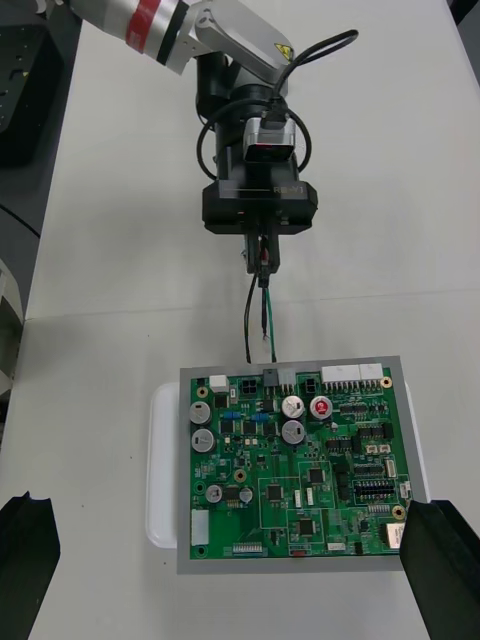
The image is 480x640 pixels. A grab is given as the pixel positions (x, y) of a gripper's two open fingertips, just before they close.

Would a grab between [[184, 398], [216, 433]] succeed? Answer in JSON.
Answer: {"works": false, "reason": "blocked"}

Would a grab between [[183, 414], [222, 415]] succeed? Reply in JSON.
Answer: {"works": true}

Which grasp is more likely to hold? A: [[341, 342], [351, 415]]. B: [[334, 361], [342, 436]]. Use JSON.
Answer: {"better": "A", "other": "slips"}

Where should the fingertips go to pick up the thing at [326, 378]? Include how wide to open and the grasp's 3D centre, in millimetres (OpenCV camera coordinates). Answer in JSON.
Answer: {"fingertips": [[340, 348], [356, 409]], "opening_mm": 52, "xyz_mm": [95, 47, 327]}

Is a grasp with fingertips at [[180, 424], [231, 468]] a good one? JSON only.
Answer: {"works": false, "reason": "blocked"}

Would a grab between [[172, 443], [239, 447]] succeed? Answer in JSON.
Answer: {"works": true}

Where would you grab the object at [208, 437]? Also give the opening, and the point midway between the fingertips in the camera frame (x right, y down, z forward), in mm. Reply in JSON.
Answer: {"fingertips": [[186, 443], [225, 440]], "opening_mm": 32, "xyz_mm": [-23, 98, 319]}

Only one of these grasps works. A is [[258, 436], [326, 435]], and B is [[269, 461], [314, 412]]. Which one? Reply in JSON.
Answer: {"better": "A", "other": "blocked"}

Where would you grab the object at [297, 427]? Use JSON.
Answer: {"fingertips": [[272, 434], [312, 434]]}

